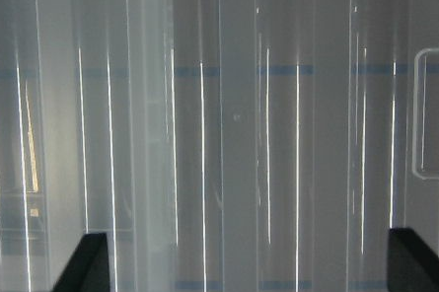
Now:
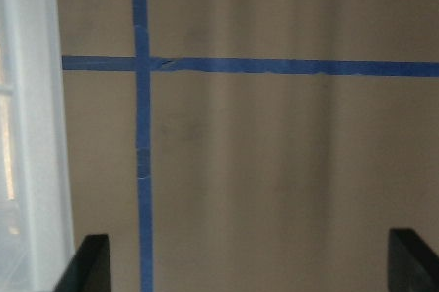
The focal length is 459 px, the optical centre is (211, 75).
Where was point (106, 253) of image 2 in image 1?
on the gripper
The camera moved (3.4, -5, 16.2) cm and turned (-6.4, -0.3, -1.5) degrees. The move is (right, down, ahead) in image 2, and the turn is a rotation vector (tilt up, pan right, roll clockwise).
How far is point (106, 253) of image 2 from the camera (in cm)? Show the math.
Same point in image 1: it moves with the camera, so can't triangulate
Estimated depth ≈ 14.1 cm
